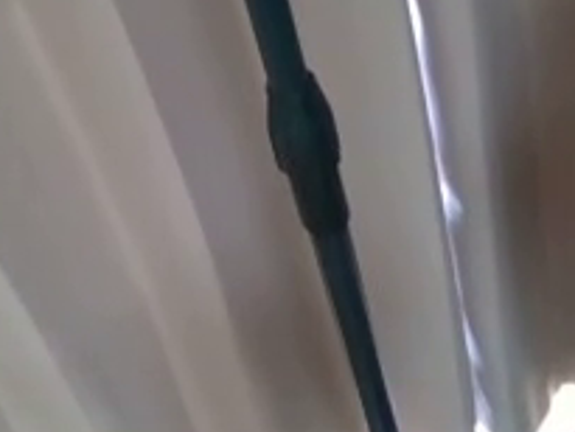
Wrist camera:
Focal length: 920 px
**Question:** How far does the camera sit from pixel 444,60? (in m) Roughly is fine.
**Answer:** Around 0.77 metres.

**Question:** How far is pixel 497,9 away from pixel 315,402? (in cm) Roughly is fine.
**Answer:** Around 50 centimetres.

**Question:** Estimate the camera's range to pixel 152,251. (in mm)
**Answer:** Around 851 millimetres.

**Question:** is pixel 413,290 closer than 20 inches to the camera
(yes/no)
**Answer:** No.

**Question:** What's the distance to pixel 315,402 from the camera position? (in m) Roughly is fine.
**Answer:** Around 1.05 metres.

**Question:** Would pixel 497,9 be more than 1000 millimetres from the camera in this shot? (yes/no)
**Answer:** No.

